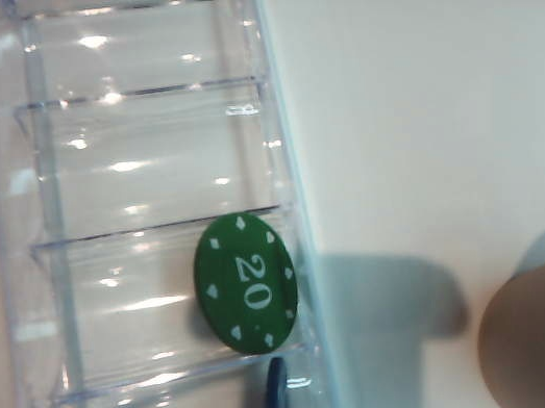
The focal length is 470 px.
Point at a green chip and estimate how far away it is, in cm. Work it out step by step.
Pixel: (244, 282)
Endpoints: (245, 212), (245, 354)
Size in the image = 354 − 212 = 142 px
True size ≈ 4.0 cm
Depth = focal length × true size / size in the image = 470 × 4.0 / 142 = 13.2 cm
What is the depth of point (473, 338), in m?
0.159
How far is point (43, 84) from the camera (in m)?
0.155
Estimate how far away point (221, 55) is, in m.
0.164
